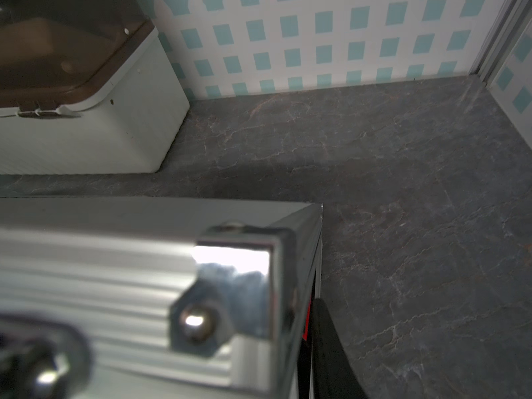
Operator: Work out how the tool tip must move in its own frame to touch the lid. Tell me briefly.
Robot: I'd say 23.9cm left, 11.1cm up and 19.2cm forward.
